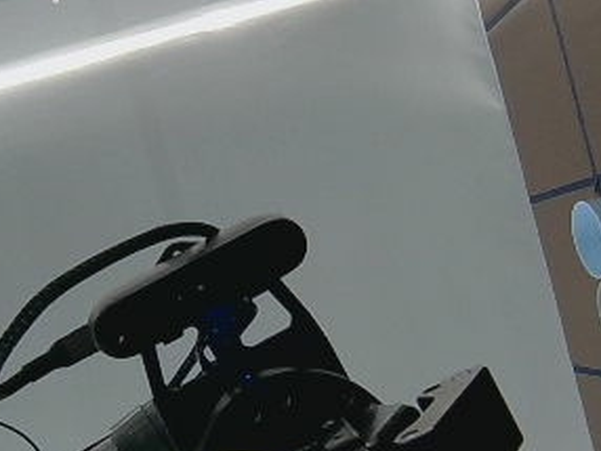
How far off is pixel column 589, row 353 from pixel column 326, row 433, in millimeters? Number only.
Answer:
1039
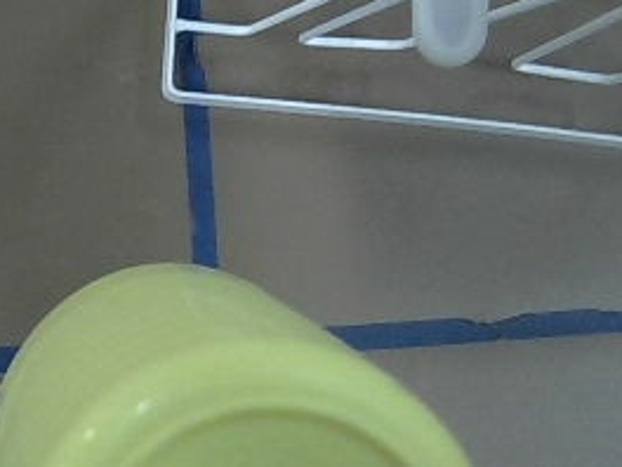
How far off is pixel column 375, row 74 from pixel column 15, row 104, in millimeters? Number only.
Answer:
142
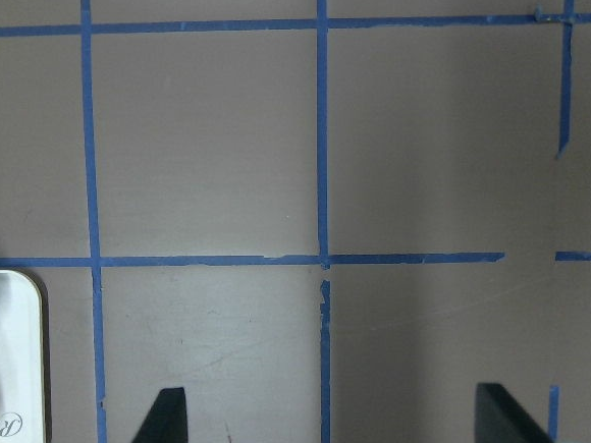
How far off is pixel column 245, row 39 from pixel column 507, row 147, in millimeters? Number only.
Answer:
290
